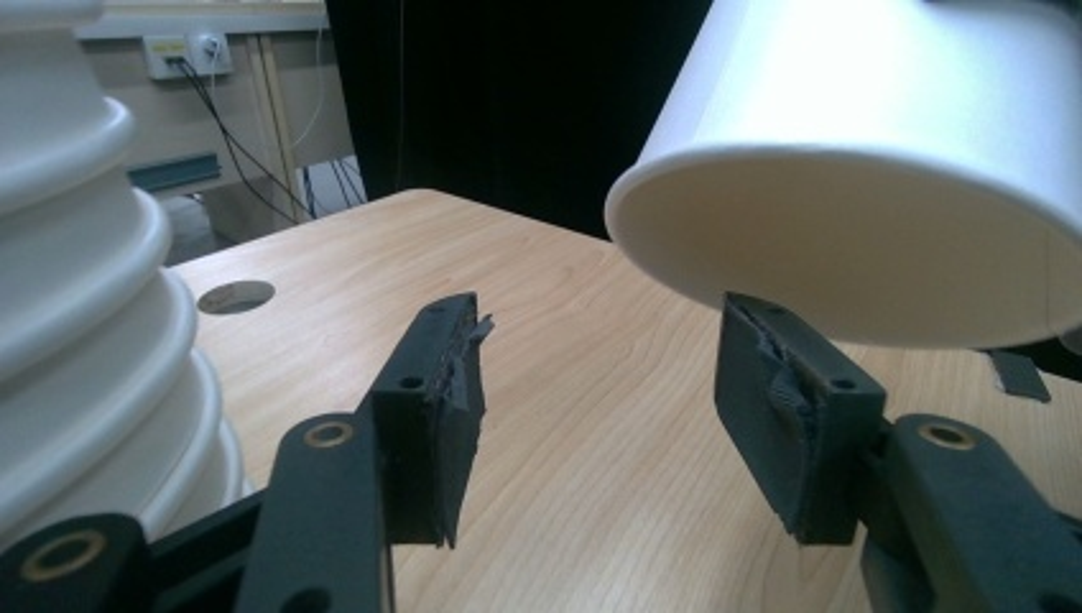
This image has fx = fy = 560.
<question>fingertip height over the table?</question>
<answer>To bring its tips level with the table, the hand must descend 133 mm.</answer>
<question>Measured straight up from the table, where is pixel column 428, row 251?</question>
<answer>Measured up from the table, pixel column 428, row 251 is at 0 mm.</answer>
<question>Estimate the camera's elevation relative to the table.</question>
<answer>The camera is 197 mm above the table.</answer>
